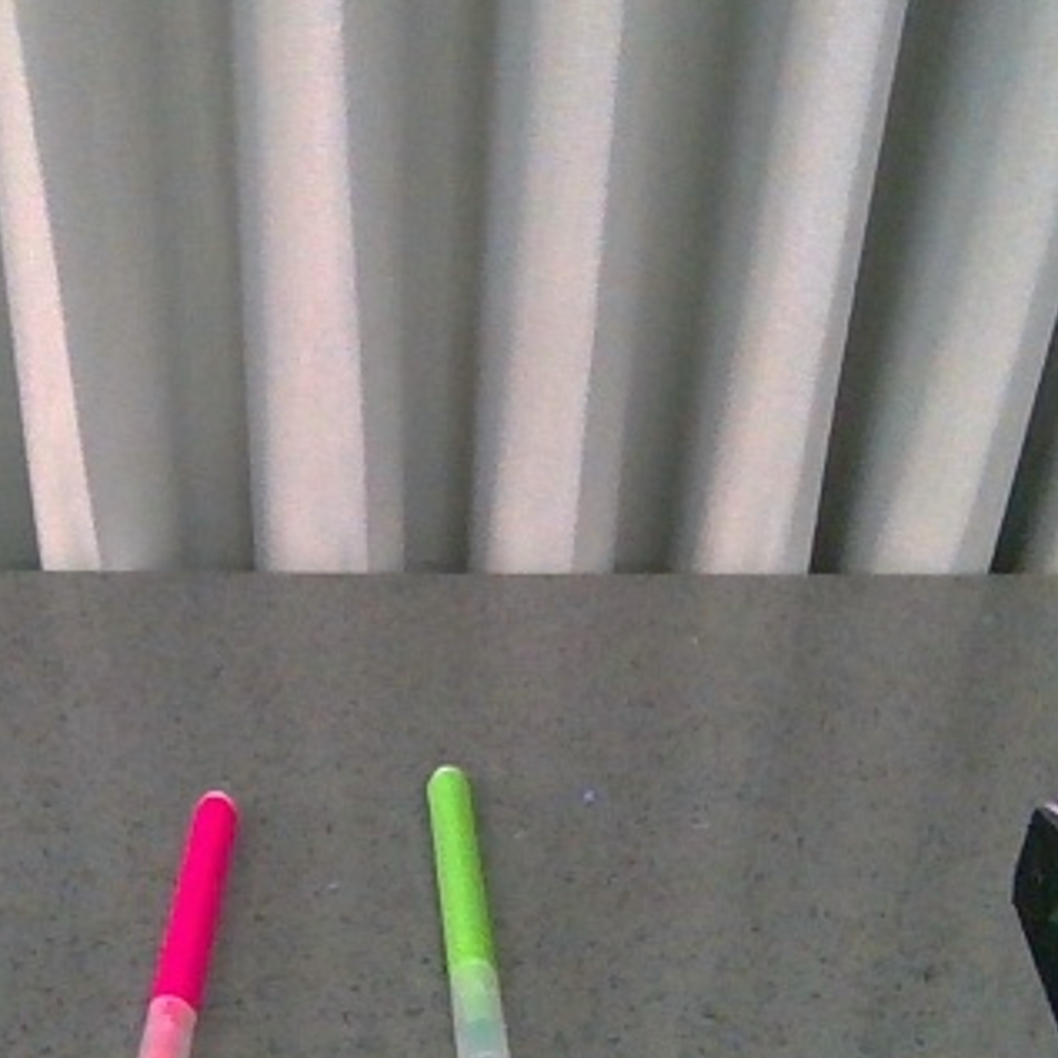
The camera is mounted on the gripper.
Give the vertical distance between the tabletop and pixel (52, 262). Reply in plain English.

Measured up from the tabletop, pixel (52, 262) is at 16.6 centimeters.

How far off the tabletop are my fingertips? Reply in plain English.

The fingertips are 27.3 centimeters off the tabletop.

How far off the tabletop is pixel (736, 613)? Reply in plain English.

Pixel (736, 613) is 0.0 centimeters above the tabletop.

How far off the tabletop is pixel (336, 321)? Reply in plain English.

Pixel (336, 321) is 13.6 centimeters above the tabletop.

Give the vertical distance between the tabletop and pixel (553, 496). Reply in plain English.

Measured up from the tabletop, pixel (553, 496) is at 4.4 centimeters.

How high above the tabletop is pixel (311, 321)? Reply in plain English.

Relative to the tabletop, the height of pixel (311, 321) is 13.5 centimeters.

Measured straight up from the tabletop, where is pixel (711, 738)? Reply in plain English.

Relative to the tabletop, the height of pixel (711, 738) is 0.0 centimeters.

